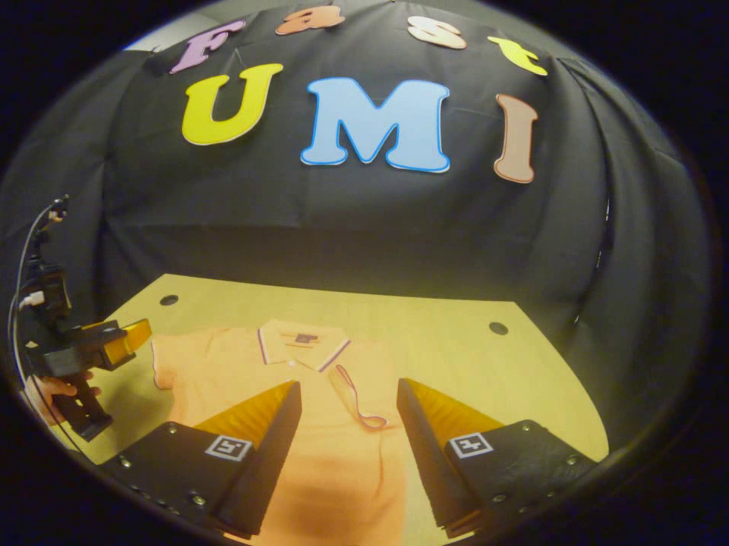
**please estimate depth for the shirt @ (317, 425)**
26.0cm.

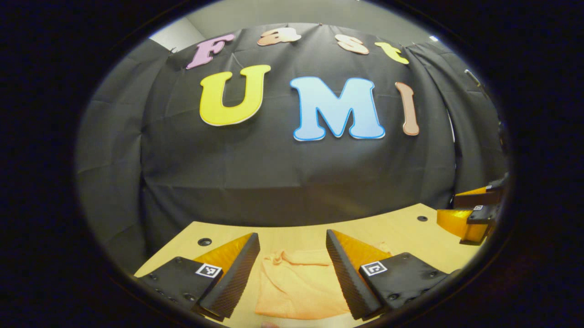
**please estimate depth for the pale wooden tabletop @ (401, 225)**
40.1cm.

